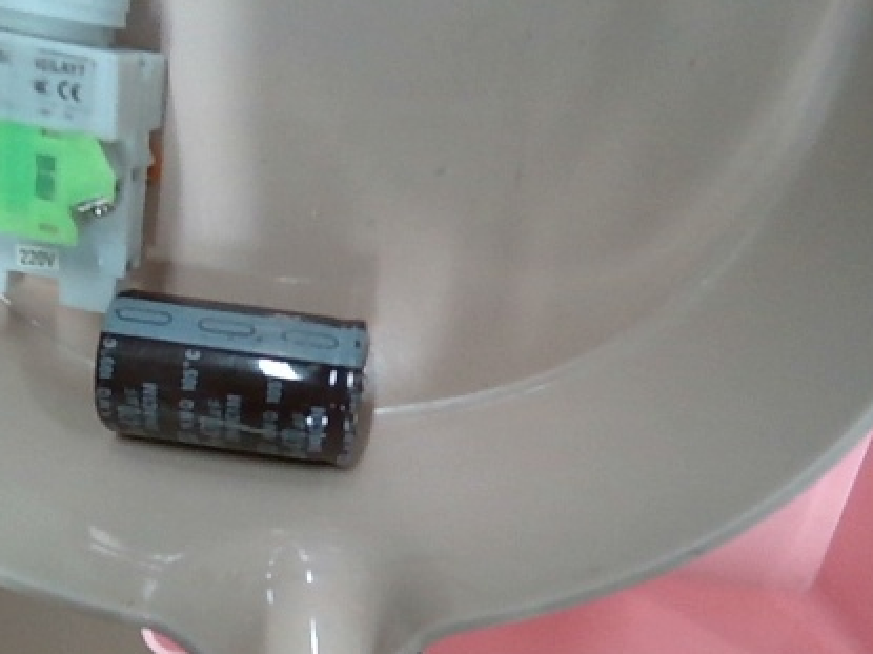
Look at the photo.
Q1. Which side, right or left, should the arm veer to avoid clipping the dark brown-red block at (232,377)?
A1. Right

Q2. If x-coordinates increased from the right edge toward the left edge, would the dark brown-red block at (232,377) have a higher x-coordinate than the beige dustpan at (564,158)?
A2. Yes

